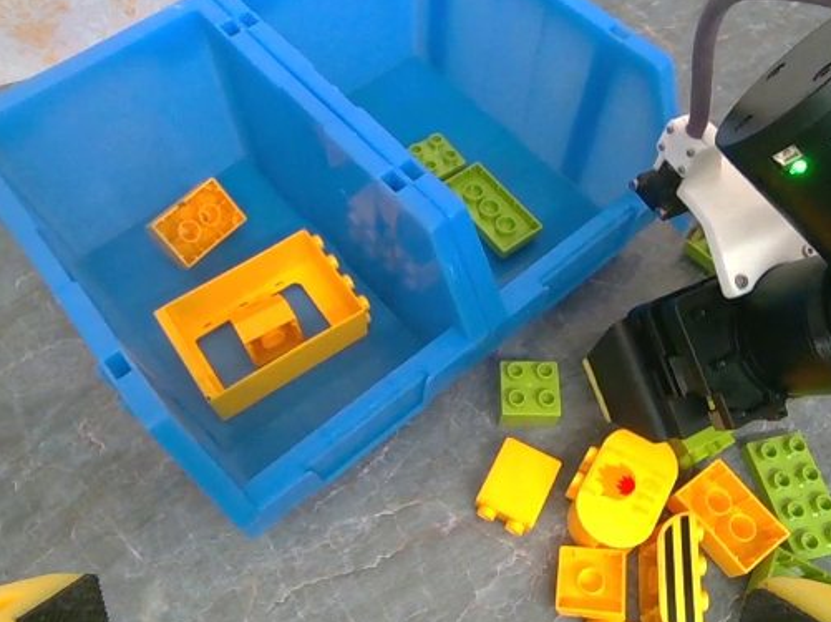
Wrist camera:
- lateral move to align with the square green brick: 5.8 cm right
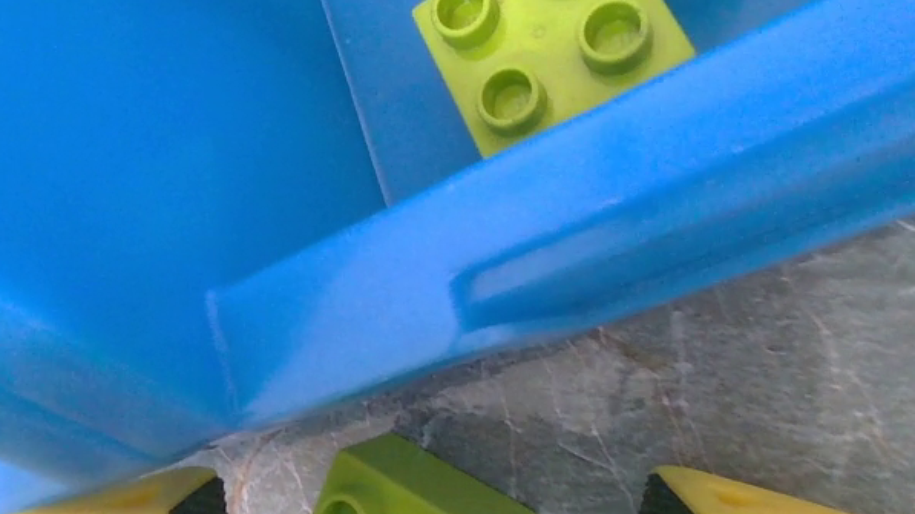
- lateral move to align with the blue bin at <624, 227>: 1.5 cm right
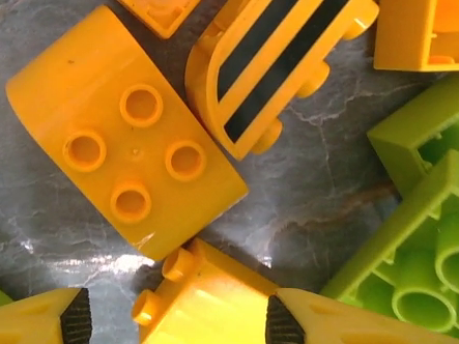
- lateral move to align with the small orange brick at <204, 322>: 0.7 cm right
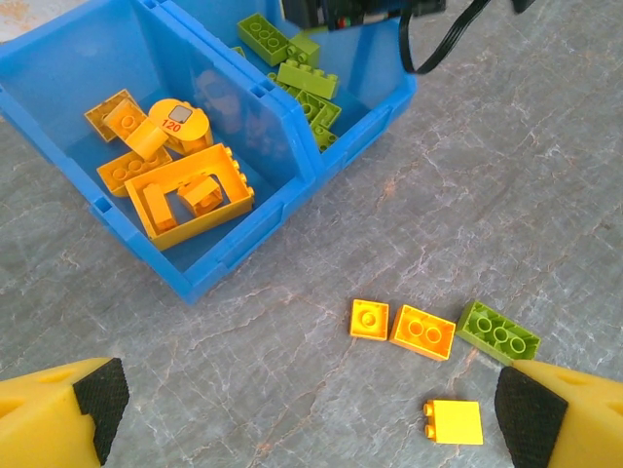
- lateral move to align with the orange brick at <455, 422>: 11.7 cm right
